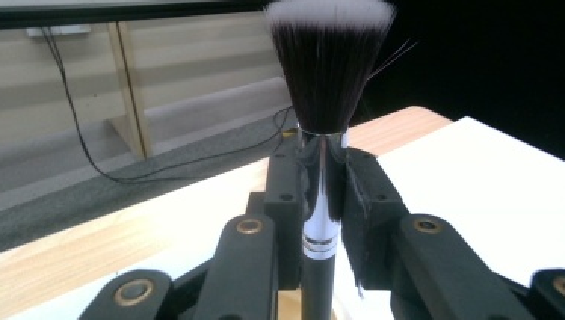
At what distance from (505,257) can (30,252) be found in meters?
0.479

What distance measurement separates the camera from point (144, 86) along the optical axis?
1343 millimetres

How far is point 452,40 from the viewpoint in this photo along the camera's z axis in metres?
1.104

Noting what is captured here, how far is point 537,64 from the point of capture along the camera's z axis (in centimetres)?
91.0

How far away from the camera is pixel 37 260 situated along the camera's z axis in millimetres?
320

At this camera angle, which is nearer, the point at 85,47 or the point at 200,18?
the point at 85,47

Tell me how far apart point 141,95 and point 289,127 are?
0.815m

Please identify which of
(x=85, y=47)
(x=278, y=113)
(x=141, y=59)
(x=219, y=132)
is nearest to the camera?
(x=85, y=47)

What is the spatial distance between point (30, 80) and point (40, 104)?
0.087 metres

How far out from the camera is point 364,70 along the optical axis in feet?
0.261

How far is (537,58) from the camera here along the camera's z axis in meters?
0.906

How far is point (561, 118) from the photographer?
900 millimetres

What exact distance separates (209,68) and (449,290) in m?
1.543

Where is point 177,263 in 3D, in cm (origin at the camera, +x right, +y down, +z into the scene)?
(-9.6, 9.5, 30.4)

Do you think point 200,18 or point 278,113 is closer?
point 200,18

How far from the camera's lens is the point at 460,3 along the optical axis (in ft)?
3.450

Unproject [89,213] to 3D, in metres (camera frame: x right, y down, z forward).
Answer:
(-0.732, 0.204, 1.258)
